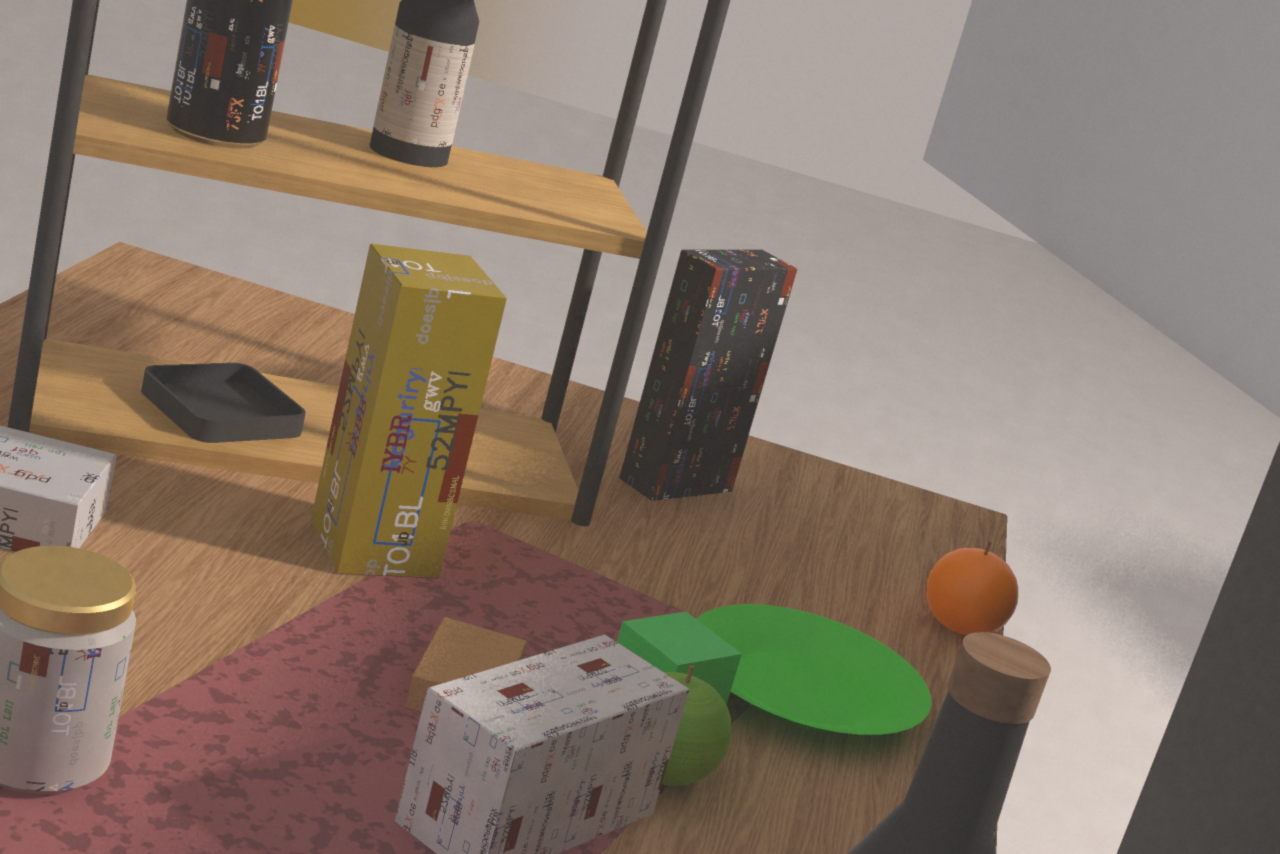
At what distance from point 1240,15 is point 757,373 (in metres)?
3.655

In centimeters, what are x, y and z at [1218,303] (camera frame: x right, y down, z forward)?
(136.2, -29.1, 473.6)

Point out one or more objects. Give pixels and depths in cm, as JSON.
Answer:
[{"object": "box", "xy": [406, 411], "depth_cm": 123.3}]

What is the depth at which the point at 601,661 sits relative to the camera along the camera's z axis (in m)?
1.068

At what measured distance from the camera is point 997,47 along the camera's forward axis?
19.162 ft

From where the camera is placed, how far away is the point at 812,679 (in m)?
1.286

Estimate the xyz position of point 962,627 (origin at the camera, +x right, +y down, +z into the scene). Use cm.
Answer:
(22.5, 14.0, 140.1)

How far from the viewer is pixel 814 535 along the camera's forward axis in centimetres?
152.2

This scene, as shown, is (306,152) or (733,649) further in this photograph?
(306,152)

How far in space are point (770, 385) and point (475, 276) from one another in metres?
2.568

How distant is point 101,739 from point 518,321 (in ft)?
9.232

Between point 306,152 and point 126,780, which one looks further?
point 306,152

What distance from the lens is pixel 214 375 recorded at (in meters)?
1.460

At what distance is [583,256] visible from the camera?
1520 mm

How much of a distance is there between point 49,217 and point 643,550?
459 mm

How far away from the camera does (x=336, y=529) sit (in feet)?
4.173

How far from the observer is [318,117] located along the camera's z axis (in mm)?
4795
